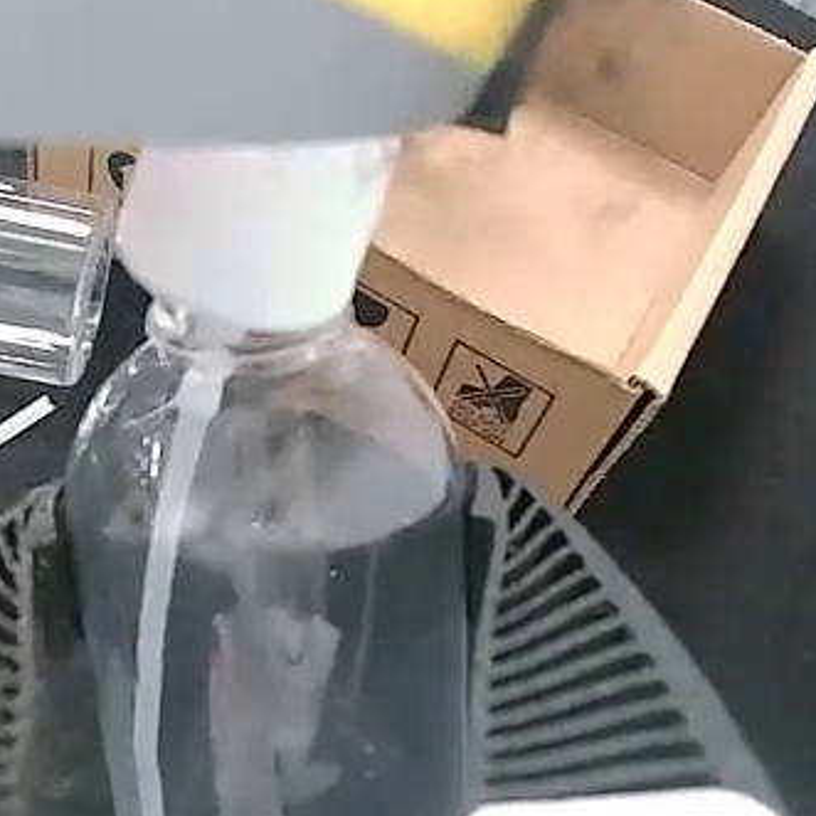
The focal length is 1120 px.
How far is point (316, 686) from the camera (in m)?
0.12
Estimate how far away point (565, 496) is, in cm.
24.2
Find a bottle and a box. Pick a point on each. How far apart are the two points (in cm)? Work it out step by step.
Bottle: at (265, 501), depth: about 11.1 cm
Box: at (548, 265), depth: about 30.1 cm
Offset in the image plane: about 7.8 cm
Depth offset = 30.1 - 11.1 = 19.0 cm
Total distance = sqrt(offset in the image plane^2 + depth offset^2) = sqrt(7.8^2 + 19.0^2) = 20.5 cm
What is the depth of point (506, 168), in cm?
32.5
